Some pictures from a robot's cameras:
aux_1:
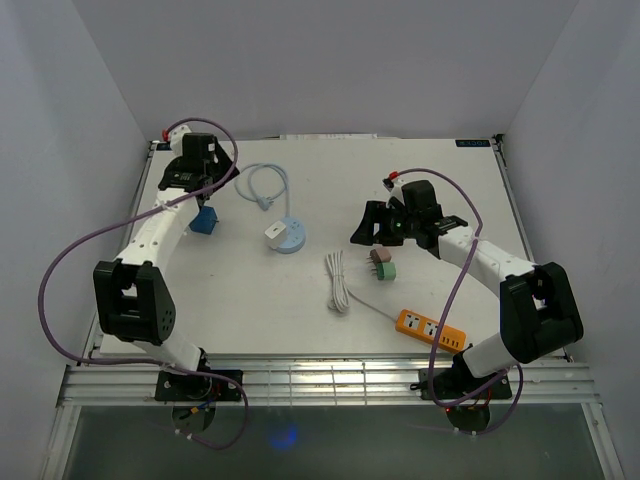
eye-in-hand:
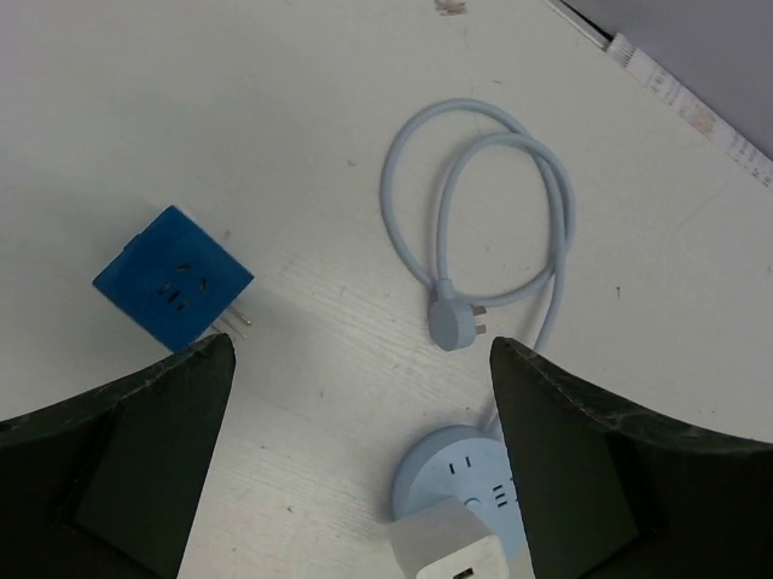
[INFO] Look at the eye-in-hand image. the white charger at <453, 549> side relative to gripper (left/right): right
